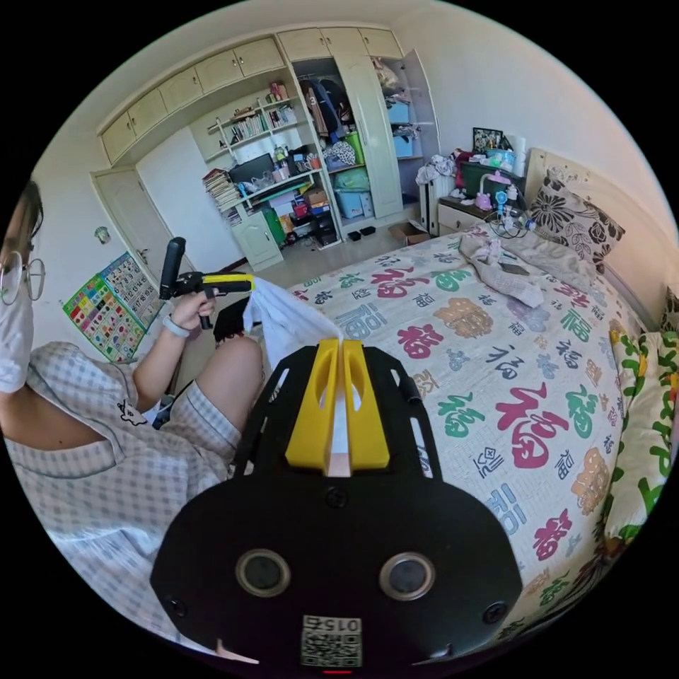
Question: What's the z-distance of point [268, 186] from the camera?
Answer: 168.0 centimeters.

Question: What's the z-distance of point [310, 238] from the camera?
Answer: 260.6 centimeters.

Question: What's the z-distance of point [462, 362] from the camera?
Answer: 51.3 centimeters.

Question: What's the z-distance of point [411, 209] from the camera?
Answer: 225.4 centimeters.

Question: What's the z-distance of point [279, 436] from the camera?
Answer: 6.5 centimeters.

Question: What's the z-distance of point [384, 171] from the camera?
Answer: 180.6 centimeters.

